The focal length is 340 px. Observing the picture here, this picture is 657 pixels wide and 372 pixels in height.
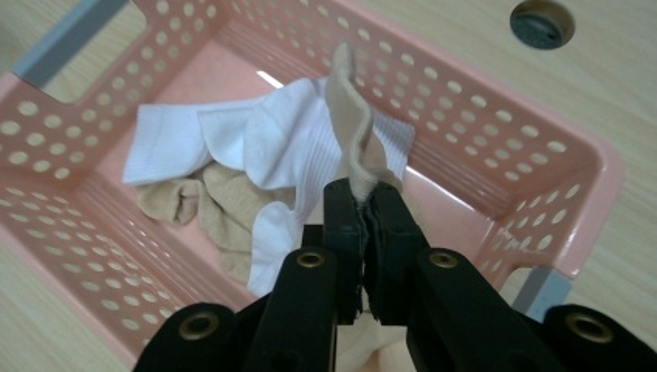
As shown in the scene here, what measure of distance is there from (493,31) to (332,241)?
0.270 m

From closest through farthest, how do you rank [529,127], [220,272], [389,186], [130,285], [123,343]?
[389,186] < [123,343] < [529,127] < [130,285] < [220,272]

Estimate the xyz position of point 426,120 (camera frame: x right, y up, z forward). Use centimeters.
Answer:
(6.7, 4.4, 22.7)

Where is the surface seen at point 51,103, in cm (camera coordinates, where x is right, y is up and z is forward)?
(-17.1, 5.1, 20.8)

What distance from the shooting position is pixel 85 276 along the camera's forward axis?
6.87 inches

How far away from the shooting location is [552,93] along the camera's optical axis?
0.253m

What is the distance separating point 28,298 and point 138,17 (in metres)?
0.241

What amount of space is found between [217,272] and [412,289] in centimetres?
18.8

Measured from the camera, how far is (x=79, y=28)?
0.198 m

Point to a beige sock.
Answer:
(350,132)

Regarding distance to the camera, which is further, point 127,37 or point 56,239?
point 127,37

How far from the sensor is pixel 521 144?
0.187 meters

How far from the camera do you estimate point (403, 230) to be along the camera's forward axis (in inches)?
3.08

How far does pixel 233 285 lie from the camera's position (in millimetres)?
230

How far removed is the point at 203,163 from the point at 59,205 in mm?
100

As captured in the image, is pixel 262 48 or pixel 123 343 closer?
pixel 123 343

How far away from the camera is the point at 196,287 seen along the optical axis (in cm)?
23.1

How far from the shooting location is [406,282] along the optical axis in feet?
0.256
